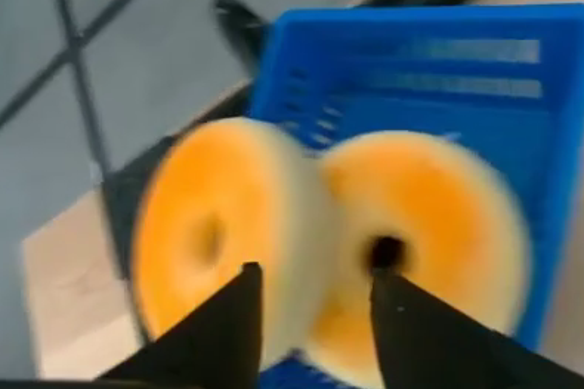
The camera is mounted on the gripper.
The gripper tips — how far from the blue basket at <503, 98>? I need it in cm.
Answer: 13.0
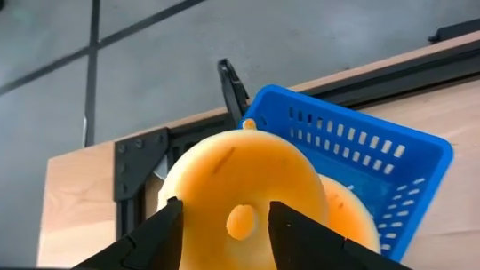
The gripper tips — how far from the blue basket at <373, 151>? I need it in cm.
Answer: 12.8
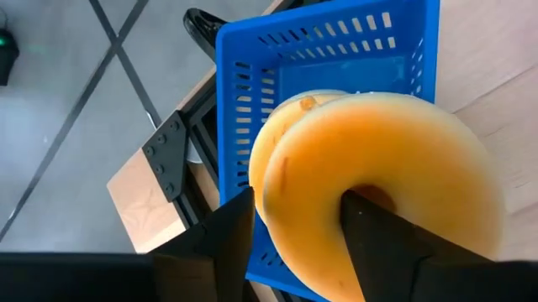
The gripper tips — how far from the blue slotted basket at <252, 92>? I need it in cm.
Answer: 9.9
